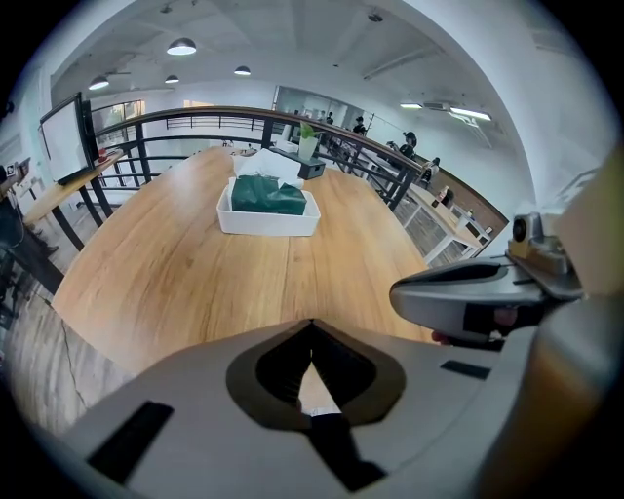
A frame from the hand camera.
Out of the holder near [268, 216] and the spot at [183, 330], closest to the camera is the spot at [183, 330].
